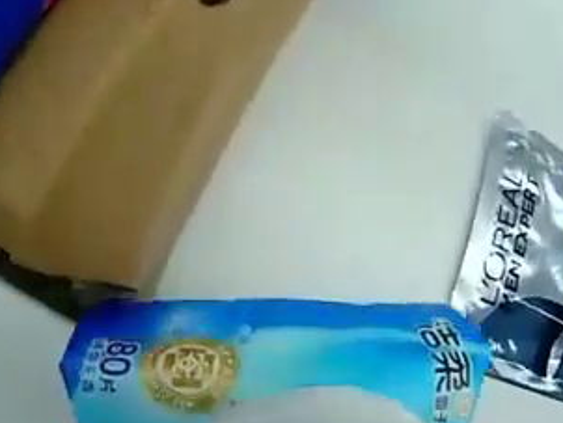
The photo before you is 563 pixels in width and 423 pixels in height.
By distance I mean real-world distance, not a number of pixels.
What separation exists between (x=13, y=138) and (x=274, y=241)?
0.425ft

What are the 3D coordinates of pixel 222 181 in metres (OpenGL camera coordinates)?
(-0.023, 0.012, -0.153)

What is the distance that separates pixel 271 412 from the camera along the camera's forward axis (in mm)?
60

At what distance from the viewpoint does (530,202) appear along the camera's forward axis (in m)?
0.157

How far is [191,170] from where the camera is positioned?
120 millimetres

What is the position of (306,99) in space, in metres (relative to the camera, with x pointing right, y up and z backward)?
(0.011, 0.048, -0.163)

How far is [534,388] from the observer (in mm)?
143

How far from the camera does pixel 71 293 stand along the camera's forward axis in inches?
5.55

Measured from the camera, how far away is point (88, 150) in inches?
2.45

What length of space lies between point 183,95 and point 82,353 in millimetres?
62

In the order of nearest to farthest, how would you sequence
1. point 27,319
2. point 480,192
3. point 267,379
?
point 267,379 → point 27,319 → point 480,192

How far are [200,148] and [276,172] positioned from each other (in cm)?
4.3

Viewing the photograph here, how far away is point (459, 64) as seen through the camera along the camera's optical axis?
6.81 inches

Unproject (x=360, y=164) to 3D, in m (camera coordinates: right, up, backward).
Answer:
(0.032, 0.019, -0.158)

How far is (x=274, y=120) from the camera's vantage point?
160mm

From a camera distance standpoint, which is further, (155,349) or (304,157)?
(304,157)

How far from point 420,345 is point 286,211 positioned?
0.303ft

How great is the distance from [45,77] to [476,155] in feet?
0.667

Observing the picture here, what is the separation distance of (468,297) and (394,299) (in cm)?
3.3

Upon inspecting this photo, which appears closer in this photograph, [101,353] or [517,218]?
[101,353]

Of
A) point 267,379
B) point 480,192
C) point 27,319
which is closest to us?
point 267,379

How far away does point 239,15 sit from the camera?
0.319ft

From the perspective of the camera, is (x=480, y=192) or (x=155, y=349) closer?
(x=155, y=349)
